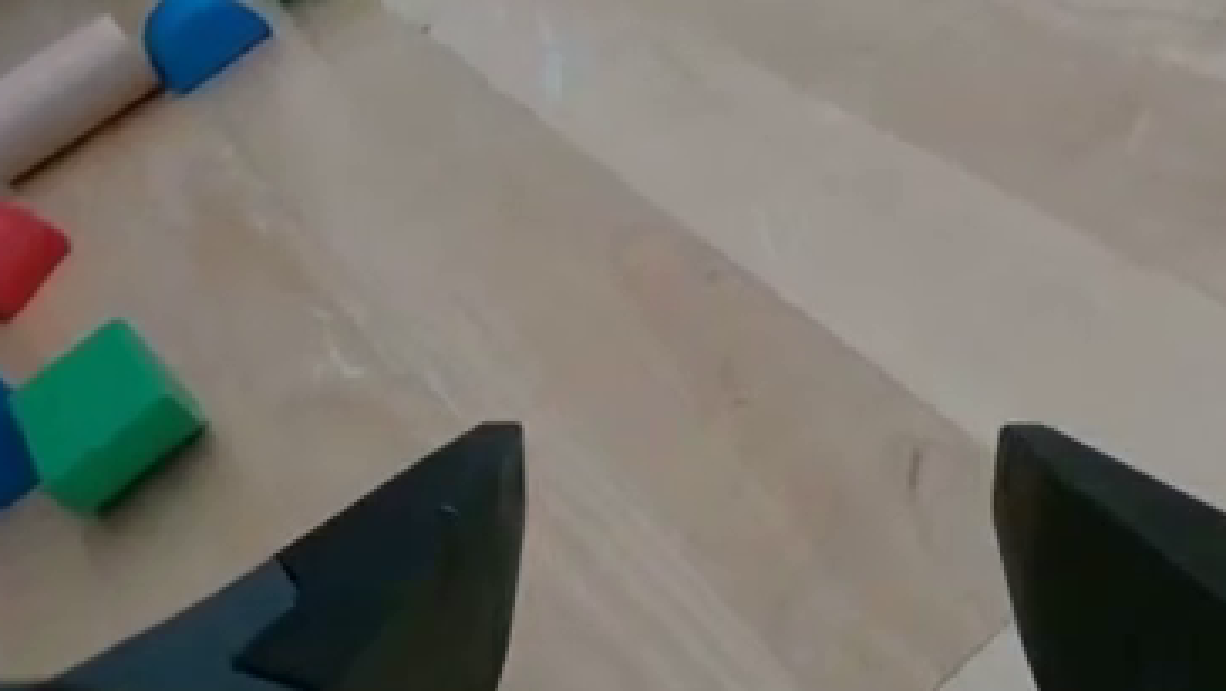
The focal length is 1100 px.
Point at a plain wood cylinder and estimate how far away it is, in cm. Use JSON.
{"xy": [85, 79], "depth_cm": 35.8}
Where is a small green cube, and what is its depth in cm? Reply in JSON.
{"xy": [106, 416], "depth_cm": 22.6}
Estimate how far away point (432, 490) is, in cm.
8.8
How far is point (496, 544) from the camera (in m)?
0.094
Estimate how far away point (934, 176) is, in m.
0.224
